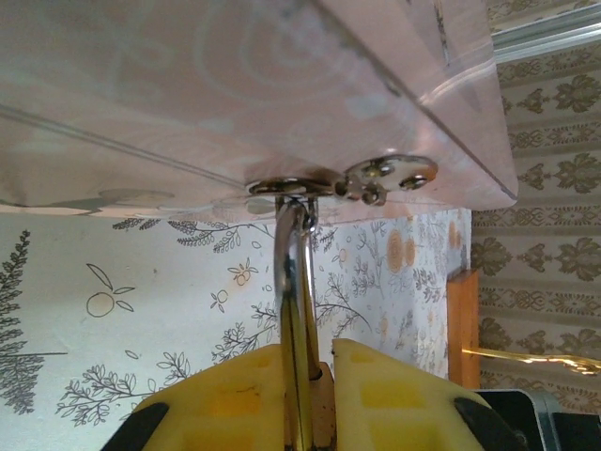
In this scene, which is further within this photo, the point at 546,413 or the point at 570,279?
the point at 570,279

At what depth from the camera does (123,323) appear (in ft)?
0.40

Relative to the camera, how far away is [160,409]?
0.06 meters

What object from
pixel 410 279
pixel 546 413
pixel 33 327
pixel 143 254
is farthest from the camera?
pixel 410 279

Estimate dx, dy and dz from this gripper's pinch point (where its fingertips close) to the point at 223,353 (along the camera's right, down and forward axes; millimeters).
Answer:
(-37, 21, 65)

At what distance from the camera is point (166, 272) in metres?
0.14

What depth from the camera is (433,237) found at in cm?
42.9

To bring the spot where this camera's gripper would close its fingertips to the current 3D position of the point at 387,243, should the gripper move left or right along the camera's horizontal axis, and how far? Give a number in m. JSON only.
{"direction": "right", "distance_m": 0.070}

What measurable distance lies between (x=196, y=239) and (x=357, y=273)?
146 mm

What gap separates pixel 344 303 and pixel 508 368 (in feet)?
1.66

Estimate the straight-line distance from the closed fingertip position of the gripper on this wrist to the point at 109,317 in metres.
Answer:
0.07

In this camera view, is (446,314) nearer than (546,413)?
No

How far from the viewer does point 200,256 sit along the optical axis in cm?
14.9

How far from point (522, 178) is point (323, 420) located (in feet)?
2.29

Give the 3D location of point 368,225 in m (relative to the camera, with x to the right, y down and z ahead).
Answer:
(0.050, -0.001, 0.284)

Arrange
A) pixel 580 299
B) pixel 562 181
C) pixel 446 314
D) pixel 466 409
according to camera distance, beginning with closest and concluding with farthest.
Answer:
pixel 466 409
pixel 446 314
pixel 580 299
pixel 562 181

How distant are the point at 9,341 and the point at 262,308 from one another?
0.10 meters

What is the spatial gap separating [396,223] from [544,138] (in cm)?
47.6

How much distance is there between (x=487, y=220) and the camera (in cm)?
66.0

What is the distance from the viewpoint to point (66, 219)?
0.11 m

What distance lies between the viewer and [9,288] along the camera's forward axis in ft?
0.32

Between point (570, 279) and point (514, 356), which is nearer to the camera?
point (514, 356)

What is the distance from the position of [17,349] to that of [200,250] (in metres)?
0.07

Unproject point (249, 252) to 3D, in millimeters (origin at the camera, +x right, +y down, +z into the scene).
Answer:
(-26, 12, 173)

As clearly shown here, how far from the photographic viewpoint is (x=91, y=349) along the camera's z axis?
11.4cm

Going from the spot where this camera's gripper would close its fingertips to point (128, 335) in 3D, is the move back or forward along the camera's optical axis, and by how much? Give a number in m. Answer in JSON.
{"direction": "forward", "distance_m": 0.030}

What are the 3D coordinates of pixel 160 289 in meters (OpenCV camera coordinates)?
(-0.053, 0.023, 0.134)
